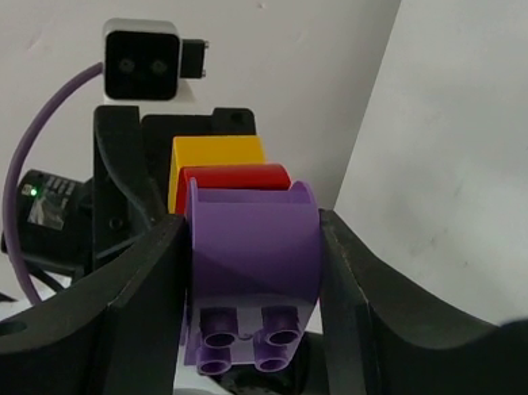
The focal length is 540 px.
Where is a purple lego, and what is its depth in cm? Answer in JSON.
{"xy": [257, 242], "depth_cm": 12.6}
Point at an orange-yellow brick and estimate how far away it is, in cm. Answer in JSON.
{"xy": [203, 149], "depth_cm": 19.8}
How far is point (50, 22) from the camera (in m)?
0.692
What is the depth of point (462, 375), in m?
0.043
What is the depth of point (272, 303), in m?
0.131
